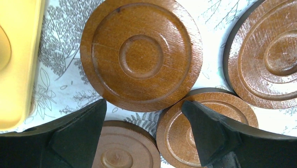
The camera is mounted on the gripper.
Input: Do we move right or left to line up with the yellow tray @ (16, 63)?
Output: left
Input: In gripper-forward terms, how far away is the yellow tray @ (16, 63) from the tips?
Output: around 2.9 cm
